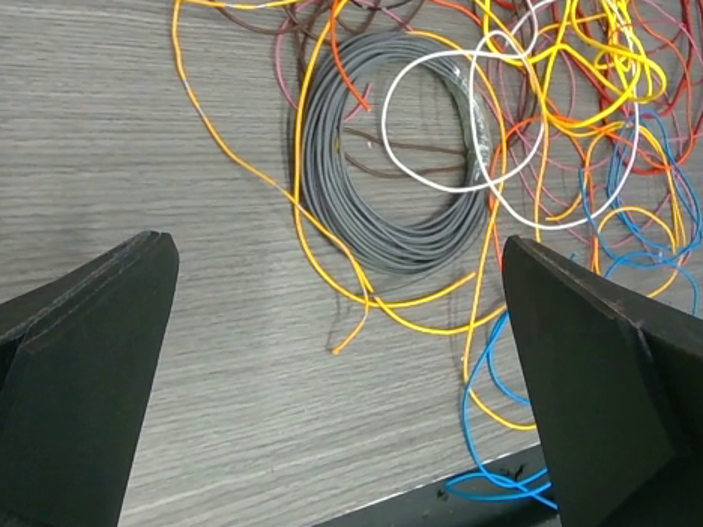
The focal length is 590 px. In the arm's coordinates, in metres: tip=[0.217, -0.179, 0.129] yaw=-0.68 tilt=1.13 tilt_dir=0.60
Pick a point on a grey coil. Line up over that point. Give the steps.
Grey coil: at (398, 249)
Going straight down, the gripper lands at: (197, 262)
Error right in the image: about 0.097 m
Error up in the image: about 0.007 m
Image right, in the arm's axes = (cos(yaw), sin(yaw)) = (cos(-0.68), sin(-0.68)) = (0.778, -0.629)
Image up, in the arm's axes = (-sin(yaw), cos(yaw)) = (0.629, 0.778)
Move = error right * image right + error up * image up = 0.097 * (0.778, -0.629) + 0.007 * (0.629, 0.778) = (0.080, -0.056) m
Goal = tip + move = (0.217, -0.179) + (0.080, -0.056) = (0.297, -0.235) m
Distance to move = sqrt(0.080^2 + (-0.056)^2) = 0.098 m
Lined up to begin with (within 0.02 m)? 0.098 >= 0.02, so no
